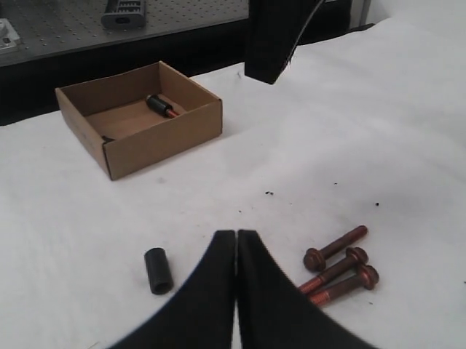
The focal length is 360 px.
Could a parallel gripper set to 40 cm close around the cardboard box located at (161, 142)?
yep
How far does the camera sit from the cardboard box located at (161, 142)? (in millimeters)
Somewhere near 397 mm.
